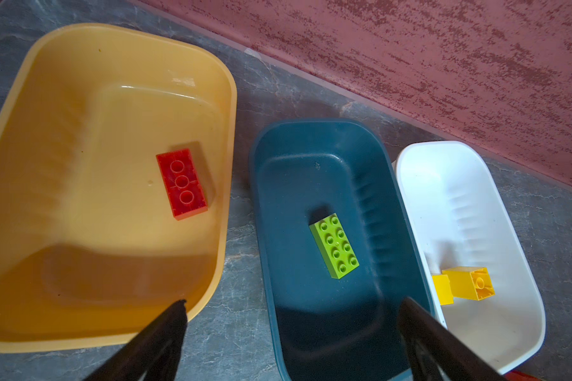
- With col = int(2 * x / width), which index would the mustard yellow tub located at (55, 99) get, column 0 or column 1?
- Column 0
- If the mustard yellow tub located at (55, 99) slid sideways at a constant speed, which way, right or left, would get it out of the photo later?
- Right
